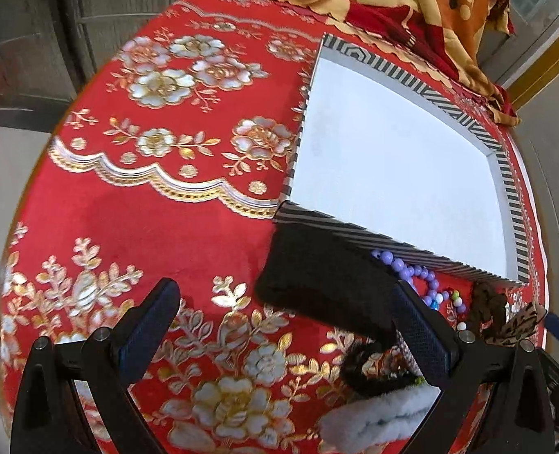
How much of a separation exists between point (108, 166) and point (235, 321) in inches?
5.70

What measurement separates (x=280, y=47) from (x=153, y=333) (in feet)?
1.010

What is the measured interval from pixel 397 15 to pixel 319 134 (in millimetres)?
419

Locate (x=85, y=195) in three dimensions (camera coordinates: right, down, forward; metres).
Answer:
(-0.141, -0.021, 0.142)

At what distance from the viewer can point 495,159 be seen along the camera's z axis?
28.5 centimetres

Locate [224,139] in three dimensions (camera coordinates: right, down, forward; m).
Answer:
(-0.043, -0.068, 0.187)

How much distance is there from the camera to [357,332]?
156mm

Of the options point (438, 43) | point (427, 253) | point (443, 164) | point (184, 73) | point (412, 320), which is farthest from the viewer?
point (438, 43)

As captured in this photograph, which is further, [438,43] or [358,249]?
[438,43]

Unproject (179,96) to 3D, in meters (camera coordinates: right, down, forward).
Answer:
(-0.089, -0.115, 0.189)

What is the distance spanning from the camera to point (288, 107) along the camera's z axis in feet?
0.704

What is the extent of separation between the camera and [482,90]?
0.375 metres

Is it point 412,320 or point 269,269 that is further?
point 269,269

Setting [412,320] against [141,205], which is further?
[141,205]

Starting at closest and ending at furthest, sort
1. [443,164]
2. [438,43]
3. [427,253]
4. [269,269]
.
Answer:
[269,269]
[427,253]
[443,164]
[438,43]

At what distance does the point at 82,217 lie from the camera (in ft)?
0.454

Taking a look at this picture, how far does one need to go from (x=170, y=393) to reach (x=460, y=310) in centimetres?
25.4

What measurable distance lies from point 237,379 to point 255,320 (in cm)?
4.2

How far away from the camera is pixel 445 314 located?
0.626ft

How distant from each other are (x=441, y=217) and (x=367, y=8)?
1.298 feet

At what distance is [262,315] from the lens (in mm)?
154

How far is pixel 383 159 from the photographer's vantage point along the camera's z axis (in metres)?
0.220

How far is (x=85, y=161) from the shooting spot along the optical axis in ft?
0.482
